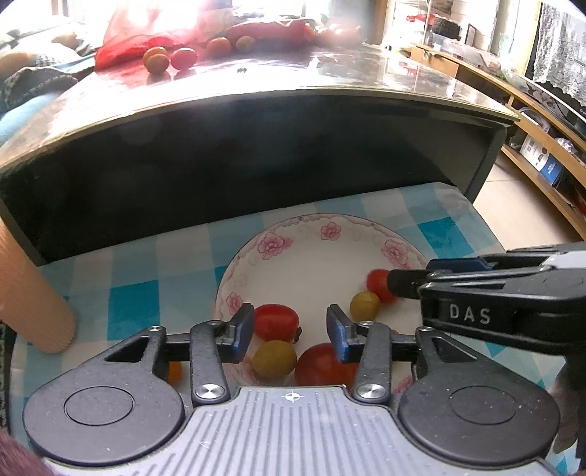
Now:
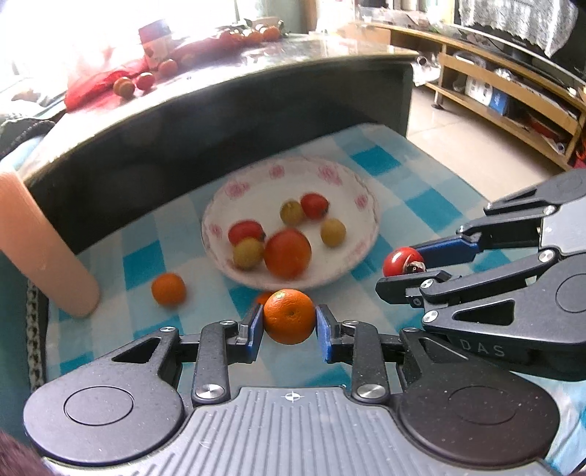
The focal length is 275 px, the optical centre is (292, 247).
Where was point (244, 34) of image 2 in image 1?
[316, 30]
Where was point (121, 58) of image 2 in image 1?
[167, 23]
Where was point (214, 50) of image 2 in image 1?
[280, 40]
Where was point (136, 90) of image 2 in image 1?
[170, 67]
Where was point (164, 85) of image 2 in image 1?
[208, 69]
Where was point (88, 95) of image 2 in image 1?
[120, 57]
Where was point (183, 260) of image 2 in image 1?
[184, 324]
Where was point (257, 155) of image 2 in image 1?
[307, 196]
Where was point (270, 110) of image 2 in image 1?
[342, 144]
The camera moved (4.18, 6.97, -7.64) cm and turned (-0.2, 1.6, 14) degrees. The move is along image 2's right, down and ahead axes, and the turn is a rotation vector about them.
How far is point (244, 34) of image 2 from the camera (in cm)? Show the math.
Match in image 1: (316, 30)
Lens distortion: too large to triangulate
Depth: about 46.3 cm
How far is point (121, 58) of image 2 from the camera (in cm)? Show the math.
Match in image 1: (167, 23)
Lens distortion: too large to triangulate
Depth: about 44.6 cm
